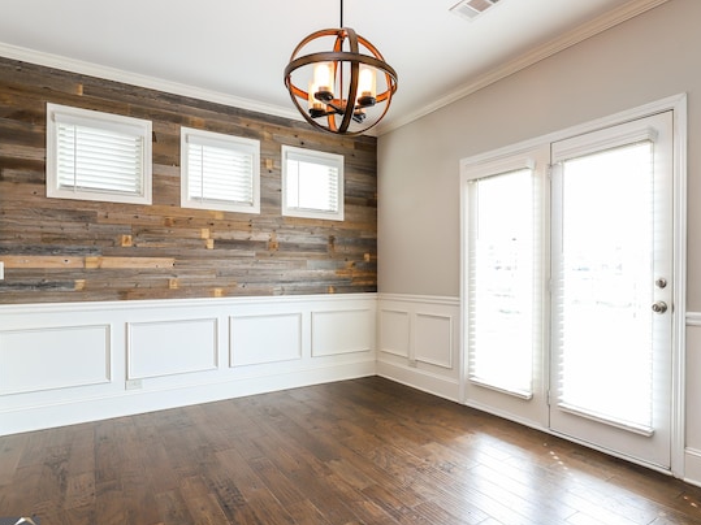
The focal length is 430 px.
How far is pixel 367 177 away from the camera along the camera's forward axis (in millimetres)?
5140

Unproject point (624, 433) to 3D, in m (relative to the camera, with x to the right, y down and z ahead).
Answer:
(1.78, 1.11, 2.66)

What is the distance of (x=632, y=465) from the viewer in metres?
2.58

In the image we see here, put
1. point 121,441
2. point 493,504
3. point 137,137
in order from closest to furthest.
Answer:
point 493,504 < point 121,441 < point 137,137

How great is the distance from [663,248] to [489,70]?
2016 mm

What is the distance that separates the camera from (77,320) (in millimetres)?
3643

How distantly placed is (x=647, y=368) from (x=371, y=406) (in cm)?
224

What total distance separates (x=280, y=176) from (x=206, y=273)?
1.26 metres

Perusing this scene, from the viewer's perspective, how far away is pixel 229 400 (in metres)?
4.14

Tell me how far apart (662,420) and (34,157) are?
190 inches

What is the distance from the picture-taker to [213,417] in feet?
12.1

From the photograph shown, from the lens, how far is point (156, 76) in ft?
12.7

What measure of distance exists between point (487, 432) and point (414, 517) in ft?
4.34

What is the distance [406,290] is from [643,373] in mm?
2478

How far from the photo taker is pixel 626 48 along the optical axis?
2.72 m

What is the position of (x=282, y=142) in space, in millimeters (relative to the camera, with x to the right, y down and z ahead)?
(-706, -1272, 4588)

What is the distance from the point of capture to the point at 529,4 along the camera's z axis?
269 centimetres

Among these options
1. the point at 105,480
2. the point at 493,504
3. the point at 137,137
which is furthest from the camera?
the point at 137,137

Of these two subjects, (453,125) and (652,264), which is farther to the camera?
(453,125)

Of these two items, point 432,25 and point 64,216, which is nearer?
point 432,25

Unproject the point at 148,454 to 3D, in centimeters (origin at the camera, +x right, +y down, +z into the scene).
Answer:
(-137, 131, 298)

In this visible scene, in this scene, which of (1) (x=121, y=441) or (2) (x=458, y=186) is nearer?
(1) (x=121, y=441)

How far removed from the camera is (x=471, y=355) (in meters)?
3.86
